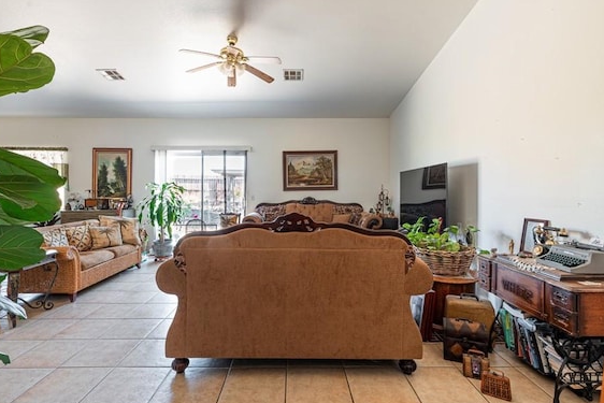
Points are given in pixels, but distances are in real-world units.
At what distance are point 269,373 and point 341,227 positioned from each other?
1.12 metres

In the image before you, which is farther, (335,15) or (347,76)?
(347,76)

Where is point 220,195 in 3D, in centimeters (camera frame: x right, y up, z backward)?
(-188, 16, -679)

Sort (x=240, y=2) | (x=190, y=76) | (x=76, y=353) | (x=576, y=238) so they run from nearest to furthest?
(x=576, y=238) → (x=76, y=353) → (x=240, y=2) → (x=190, y=76)

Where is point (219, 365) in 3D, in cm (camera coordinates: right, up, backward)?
(-60, -118, -216)

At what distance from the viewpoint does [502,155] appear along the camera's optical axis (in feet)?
8.66

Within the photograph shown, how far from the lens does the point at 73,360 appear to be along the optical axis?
2206mm

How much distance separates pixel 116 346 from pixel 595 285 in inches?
128

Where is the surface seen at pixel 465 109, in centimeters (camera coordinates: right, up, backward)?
(177, 100, -321)

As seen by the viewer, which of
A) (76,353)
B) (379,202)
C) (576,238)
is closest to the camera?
(576,238)

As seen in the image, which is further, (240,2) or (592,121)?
(240,2)

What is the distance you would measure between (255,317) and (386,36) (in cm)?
329

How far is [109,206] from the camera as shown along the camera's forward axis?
6.24 m

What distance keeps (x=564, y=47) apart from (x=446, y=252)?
1643mm

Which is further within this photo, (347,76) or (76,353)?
(347,76)

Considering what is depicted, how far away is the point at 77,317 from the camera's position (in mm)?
2965

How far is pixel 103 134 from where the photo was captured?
21.5 ft

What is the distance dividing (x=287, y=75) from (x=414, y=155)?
2.44 metres

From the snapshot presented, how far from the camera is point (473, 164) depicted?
10.2 feet

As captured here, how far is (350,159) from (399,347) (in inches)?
202

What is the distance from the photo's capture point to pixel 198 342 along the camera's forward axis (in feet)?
6.55

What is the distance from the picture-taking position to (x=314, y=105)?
19.1ft

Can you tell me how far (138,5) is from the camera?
280cm
